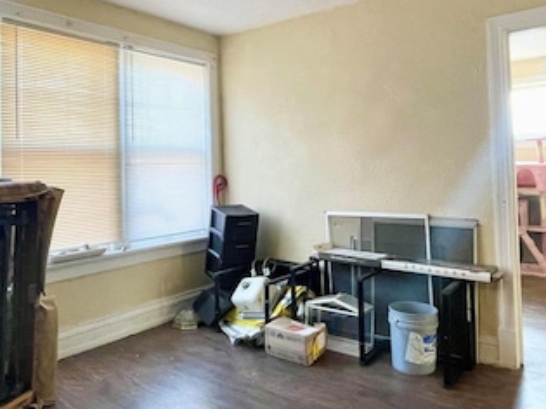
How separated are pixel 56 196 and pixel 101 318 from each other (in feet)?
3.99

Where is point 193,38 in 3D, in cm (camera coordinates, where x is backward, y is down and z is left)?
(-374, -147, 70)

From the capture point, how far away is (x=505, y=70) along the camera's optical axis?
2570 millimetres

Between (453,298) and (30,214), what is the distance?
2.37 meters

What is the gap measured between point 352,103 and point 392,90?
320 millimetres

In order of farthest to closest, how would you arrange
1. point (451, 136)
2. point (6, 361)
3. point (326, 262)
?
point (326, 262)
point (451, 136)
point (6, 361)

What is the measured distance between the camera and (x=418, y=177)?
295cm

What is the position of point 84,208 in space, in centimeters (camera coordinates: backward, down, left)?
(-311, 1, 131)

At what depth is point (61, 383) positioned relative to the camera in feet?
8.71

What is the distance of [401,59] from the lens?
2.92 meters

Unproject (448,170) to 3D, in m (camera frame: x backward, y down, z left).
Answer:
(-2.82, -0.24, -1.12)

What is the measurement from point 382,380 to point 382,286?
67cm

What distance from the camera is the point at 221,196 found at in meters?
4.04

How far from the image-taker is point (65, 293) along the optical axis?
2996 mm

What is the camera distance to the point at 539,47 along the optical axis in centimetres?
458

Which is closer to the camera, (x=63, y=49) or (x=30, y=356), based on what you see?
(x=30, y=356)

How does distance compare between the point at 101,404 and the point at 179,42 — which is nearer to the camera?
the point at 101,404

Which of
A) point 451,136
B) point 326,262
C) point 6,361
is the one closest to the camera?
point 6,361

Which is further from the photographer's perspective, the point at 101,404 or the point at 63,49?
the point at 63,49

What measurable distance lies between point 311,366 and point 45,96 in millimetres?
2409

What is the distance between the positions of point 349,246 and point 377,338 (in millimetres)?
643

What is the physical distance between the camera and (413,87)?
2893mm

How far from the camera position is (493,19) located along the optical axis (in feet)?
8.37
